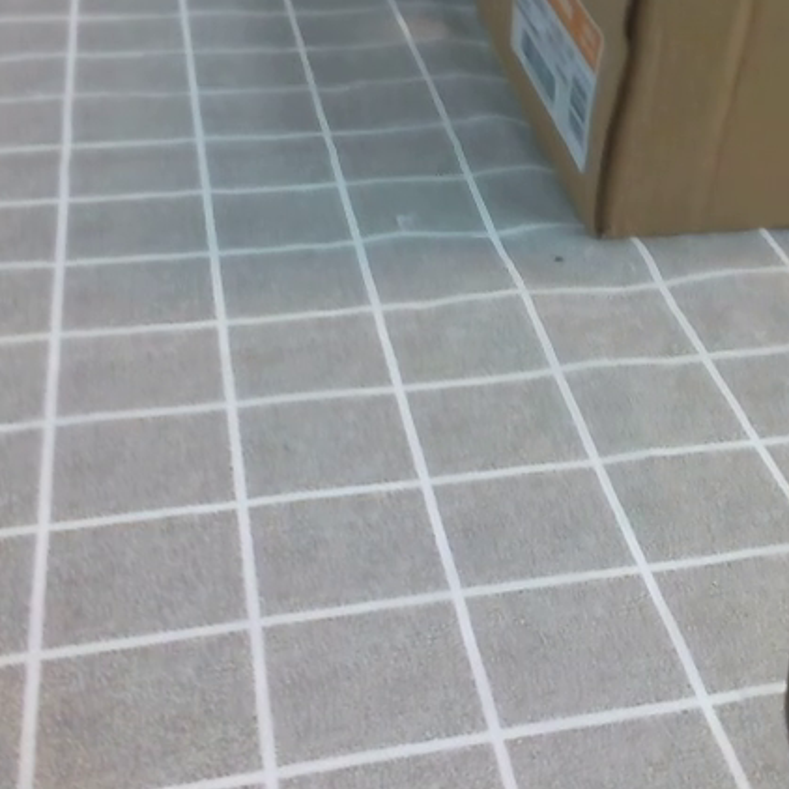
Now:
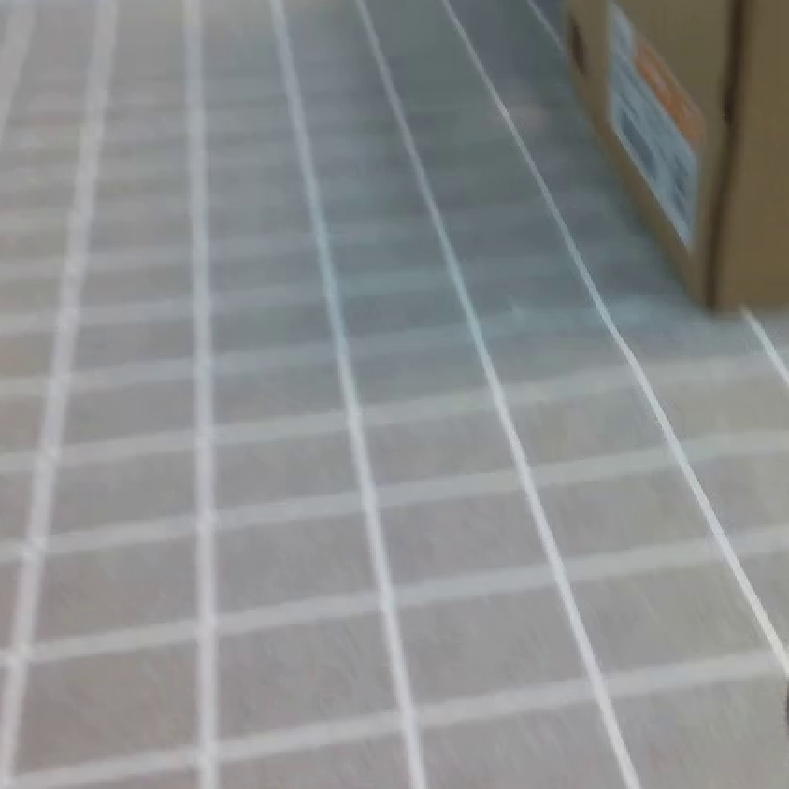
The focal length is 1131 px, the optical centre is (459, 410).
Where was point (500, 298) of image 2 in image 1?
[385, 209]
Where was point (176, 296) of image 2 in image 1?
[37, 190]
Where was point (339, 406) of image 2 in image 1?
[207, 314]
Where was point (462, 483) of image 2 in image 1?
[332, 394]
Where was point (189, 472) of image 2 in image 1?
[38, 371]
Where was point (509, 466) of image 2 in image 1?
[382, 379]
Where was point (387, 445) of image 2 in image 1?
[256, 354]
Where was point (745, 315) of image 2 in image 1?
[633, 241]
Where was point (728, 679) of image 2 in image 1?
[590, 596]
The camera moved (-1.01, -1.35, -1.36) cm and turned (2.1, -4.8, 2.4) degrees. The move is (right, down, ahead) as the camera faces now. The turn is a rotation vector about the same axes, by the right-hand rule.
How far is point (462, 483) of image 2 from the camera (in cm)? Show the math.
Match in image 1: (332, 394)
Lens distortion: small
Corrected for the turn = (332, 394) rotated by (-2.1, 4.8, -2.4) degrees = (428, 439)
Parallax in y = 439 − 483 = -44 px
Pixels from centre = 439 − 410 = 29 px
Depth = (focal length × move down − pixels from centre × move ahead) ÷ parallax = (1131 × (-1.35) − 29 × (-1.36)) ÷ (-44) = (-1526.85 − (-39.44)) ÷ (-44) = -1487.41 ÷ (-44) = 33.8 cm
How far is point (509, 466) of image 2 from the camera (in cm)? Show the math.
Match in image 1: (382, 379)
Lens distortion: small
Corrected for the turn = (382, 379) rotated by (-2.1, 4.8, -2.4) degrees = (477, 422)
Parallax in y = 422 − 466 = -44 px
Pixels from centre = 422 − 410 = 12 px
Depth = (focal length × move down − pixels from centre × move ahead) ÷ parallax = (1131 × (-1.35) − 12 × (-1.36)) ÷ (-44) = (-1526.85 − (-16.32)) ÷ (-44) = -1510.53 ÷ (-44) = 34.3 cm
